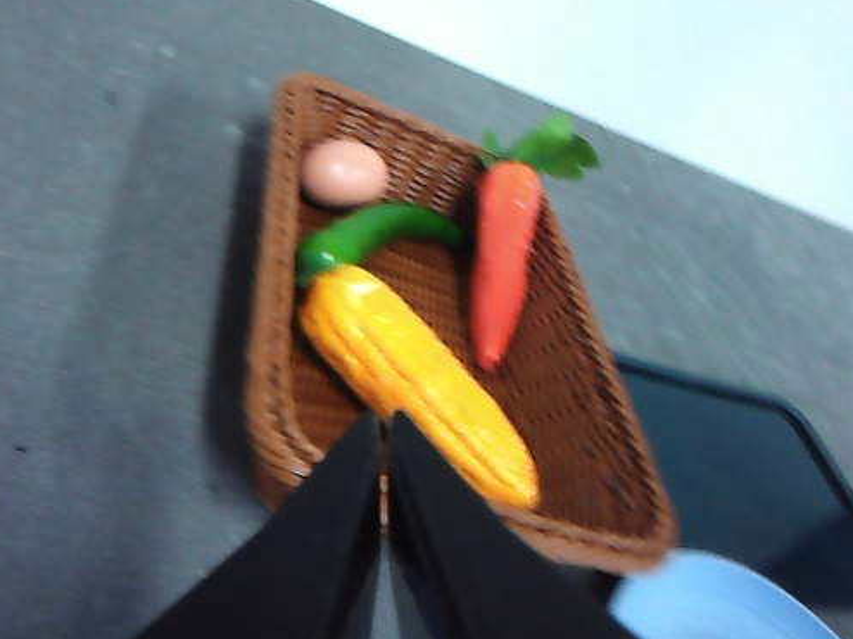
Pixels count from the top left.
If the photo is rotated 180 degrees, on which side of the carrot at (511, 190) does the corn appear, left or right?
=> right
For someone standing across from the camera and looking straight back at it, is the carrot to the left or right of the green pepper at (349, 239)?
=> left
Reading the photo as a north-up map, which of the corn or the carrot would you reach first when walking in from its northern edge?
=> the carrot
Does dragging the wicker basket at (603, 515) rightward take it away from the middle of the image?
=> yes
